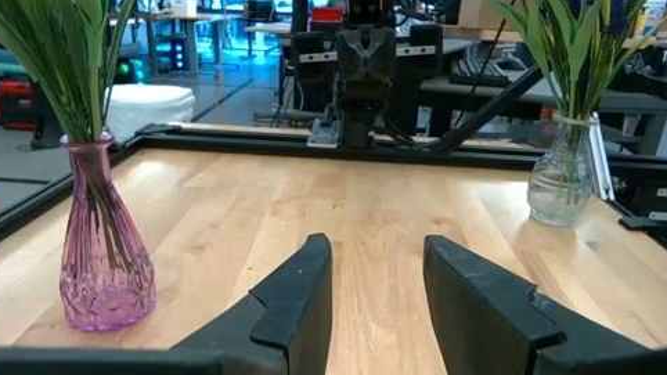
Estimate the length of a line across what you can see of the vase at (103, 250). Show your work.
Physical span ≈ 14.2 cm
Edge pixels: (92, 143), (112, 330)
Apparent span = √((112 - 92)² + (330 - 143)²) = 188 px
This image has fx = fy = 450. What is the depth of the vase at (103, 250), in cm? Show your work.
Distance from the camera = focal length × physical span / apparent span = 450 × 14.2 / 188 = 34.0 cm
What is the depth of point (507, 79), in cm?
111.5
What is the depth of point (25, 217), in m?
0.49
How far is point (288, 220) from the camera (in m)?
0.53
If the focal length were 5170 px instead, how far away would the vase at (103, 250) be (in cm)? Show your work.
Distance from the camera = focal length × physical span / apparent span = 5170 × 14.2 / 188 = 390.5 cm
